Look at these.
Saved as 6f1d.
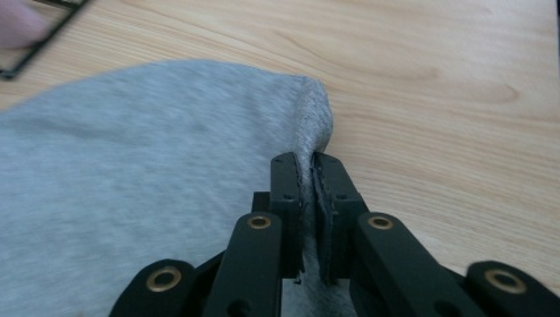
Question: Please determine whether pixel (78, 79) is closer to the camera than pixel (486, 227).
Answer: No.

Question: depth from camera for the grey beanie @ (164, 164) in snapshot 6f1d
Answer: 125 mm.

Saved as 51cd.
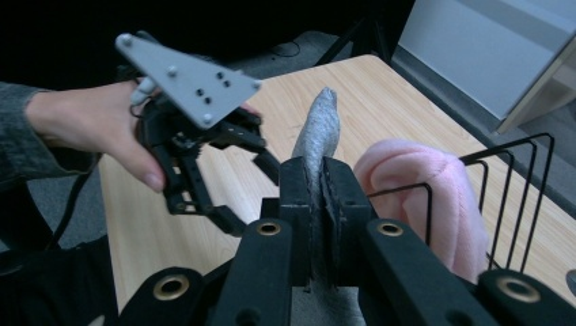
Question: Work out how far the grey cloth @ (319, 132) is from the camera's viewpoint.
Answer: 124 mm.

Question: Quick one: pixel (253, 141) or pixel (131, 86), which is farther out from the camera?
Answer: Pixel (253, 141).

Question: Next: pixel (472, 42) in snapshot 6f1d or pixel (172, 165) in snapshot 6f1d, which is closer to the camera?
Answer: Pixel (172, 165) in snapshot 6f1d.

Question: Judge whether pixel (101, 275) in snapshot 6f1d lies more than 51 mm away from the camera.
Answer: Yes.

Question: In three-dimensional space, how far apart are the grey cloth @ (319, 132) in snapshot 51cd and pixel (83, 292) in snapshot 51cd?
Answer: 448 mm.

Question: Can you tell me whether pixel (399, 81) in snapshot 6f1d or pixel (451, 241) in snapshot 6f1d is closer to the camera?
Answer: Pixel (451, 241) in snapshot 6f1d.

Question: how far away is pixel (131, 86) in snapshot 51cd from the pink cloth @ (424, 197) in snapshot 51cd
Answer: 251 mm.

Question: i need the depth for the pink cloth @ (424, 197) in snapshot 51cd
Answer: 233 mm.

